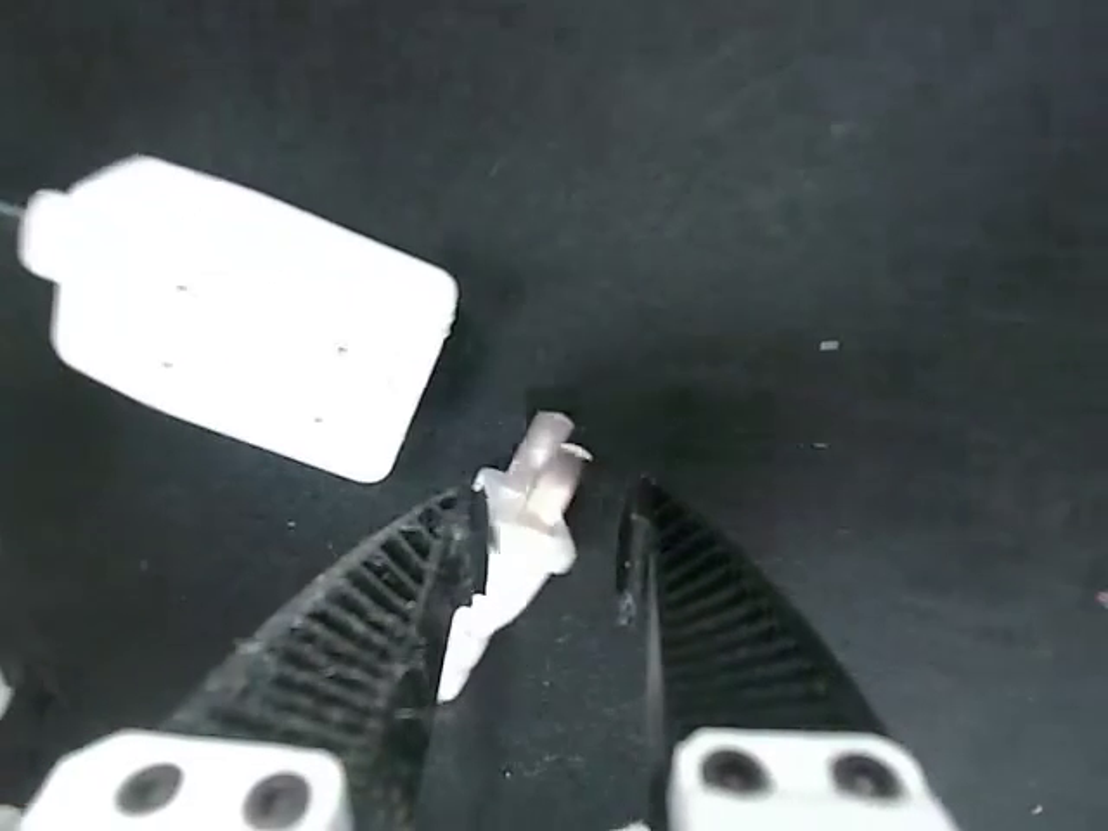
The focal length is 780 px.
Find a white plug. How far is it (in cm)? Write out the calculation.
Location: (244, 315)
Edges: (177, 415), (267, 196)
Apparent size = sqrt((267 - 177)^2 + (415 - 196)^2) = 237 px
Actual size ≈ 3.4 cm
Distance = focal length * actual size / apparent size = 780 * 3.4 / 237 = 11.2 cm
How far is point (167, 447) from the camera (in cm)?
13.8
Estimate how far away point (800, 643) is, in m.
0.09
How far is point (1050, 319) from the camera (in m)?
0.12
